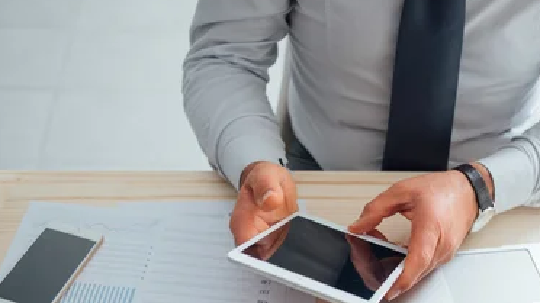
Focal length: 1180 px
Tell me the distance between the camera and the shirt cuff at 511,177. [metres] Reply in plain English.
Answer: Estimated at 1.37 m.
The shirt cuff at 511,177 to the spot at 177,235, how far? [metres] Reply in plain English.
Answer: Approximately 0.39 m.
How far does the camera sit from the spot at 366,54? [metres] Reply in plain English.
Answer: Close to 1.47 m.
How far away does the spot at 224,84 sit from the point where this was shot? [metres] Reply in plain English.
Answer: 1.46 m or so.
